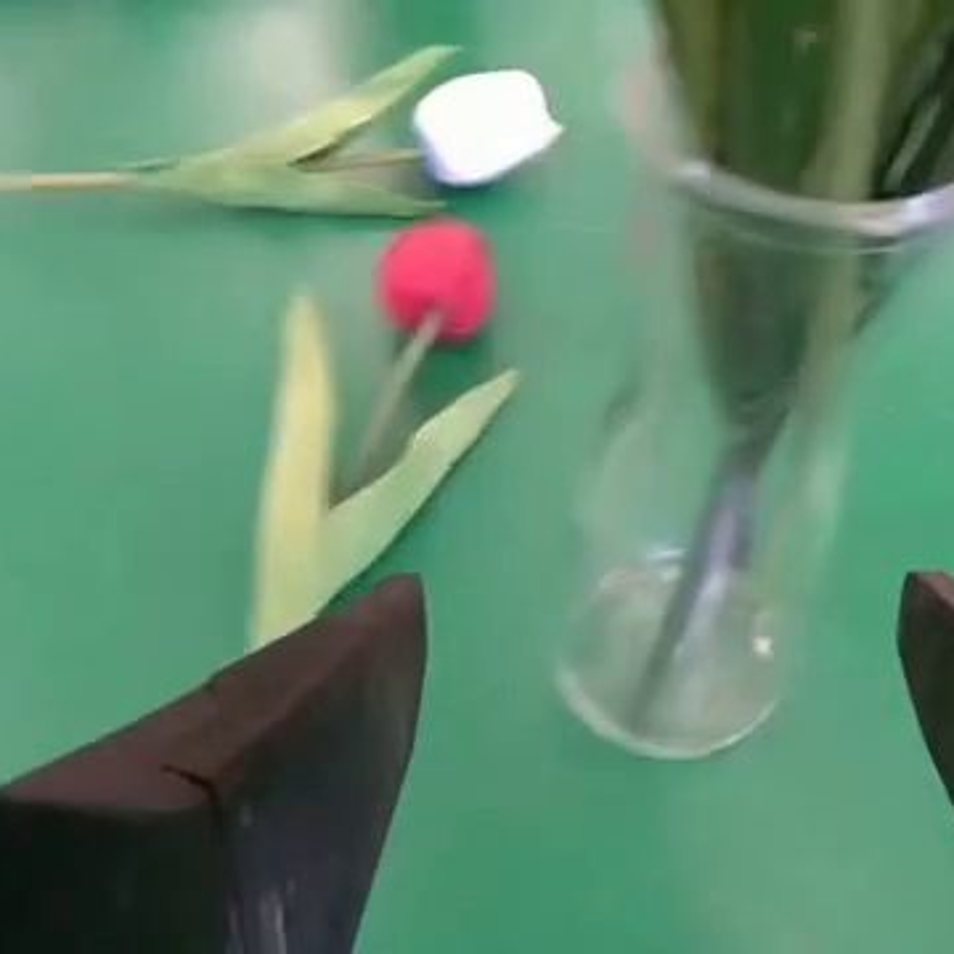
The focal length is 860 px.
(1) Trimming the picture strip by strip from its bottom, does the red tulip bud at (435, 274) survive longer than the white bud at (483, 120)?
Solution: no
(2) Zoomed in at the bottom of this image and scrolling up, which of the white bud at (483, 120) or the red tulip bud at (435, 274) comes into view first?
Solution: the red tulip bud
